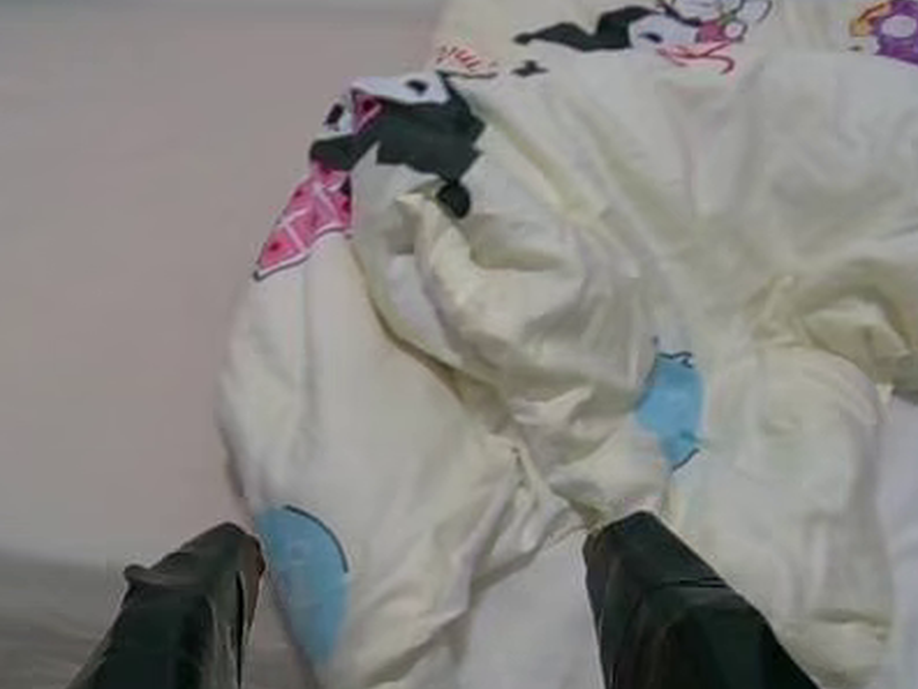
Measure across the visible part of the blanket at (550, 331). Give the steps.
Actual span ≈ 35.7 cm
Endpoints: (296, 188), (878, 517)
Span in pixels = √((878 - 296)² + (517 - 188)²) = 669 px
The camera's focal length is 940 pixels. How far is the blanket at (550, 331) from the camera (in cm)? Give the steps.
Depth = focal length · actual span / span in pixels = 940 · 35.7 / 669 = 50.2 cm
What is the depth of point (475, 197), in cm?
45.1
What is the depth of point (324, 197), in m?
0.540
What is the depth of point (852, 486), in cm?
45.0
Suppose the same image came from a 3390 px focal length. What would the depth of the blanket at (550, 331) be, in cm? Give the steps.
Depth = focal length · actual span / span in pixels = 3390 · 35.7 / 669 = 180.9 cm
